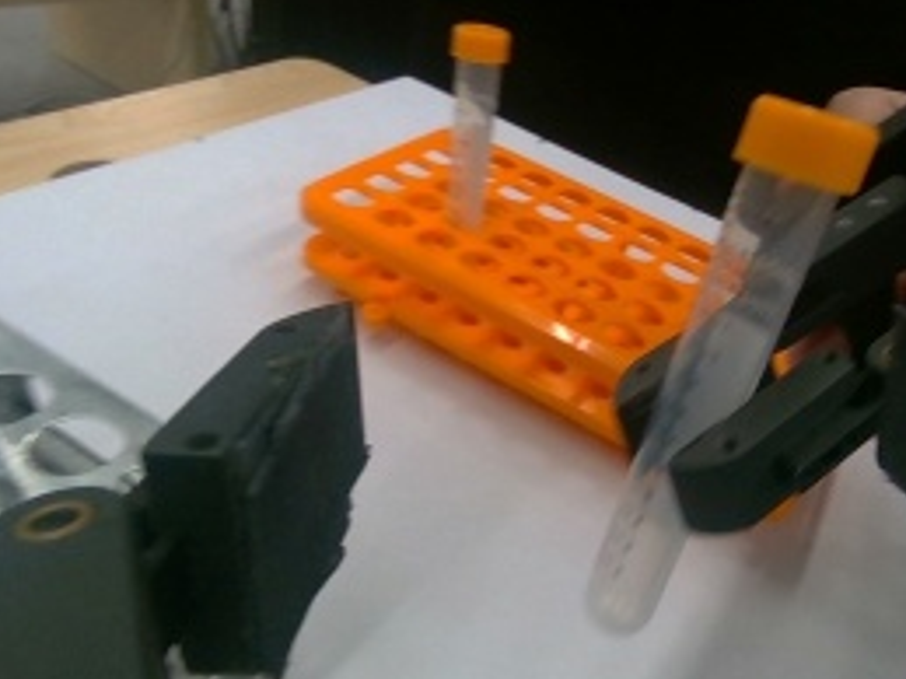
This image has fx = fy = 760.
Prompt: Once the picture is given a quarter turn to the left, is the orange-capped tube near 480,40 positioned higher or lower than the orange cap near 799,141?
Response: Lower

Prompt: With x increasing rightward in the image, would sorting the list [the orange cap near 799,141, the orange-capped tube] by ascending x leave it unchanged?
Response: No

